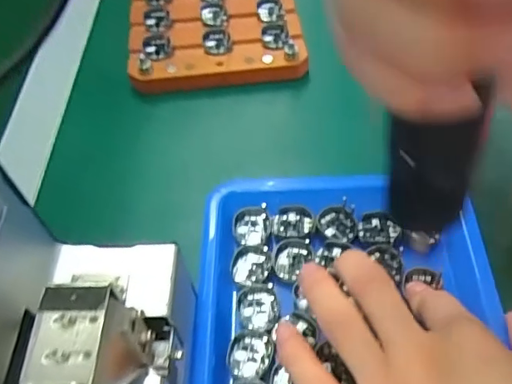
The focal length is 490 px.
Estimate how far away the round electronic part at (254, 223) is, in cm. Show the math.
Opposite edges: (251, 206), (251, 246)
True span ≈ 2.6 cm
Apparent span = 246 - 206 = 40 px
Depth = focal length × true span / apparent span = 490 × 2.6 / 40 = 31.9 cm
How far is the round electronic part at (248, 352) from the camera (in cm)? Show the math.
Opposite edges: (251, 331), (251, 380)
True span ≈ 2.8 cm
Apparent span = 380 - 331 = 49 px
Depth = focal length × true span / apparent span = 490 × 2.8 / 49 = 28.0 cm
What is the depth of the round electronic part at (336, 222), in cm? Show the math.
Opposite edges: (316, 224), (357, 224)
True span ≈ 2.7 cm
Apparent span = 357 - 316 = 41 px
Depth = focal length × true span / apparent span = 490 × 2.7 / 41 = 32.3 cm
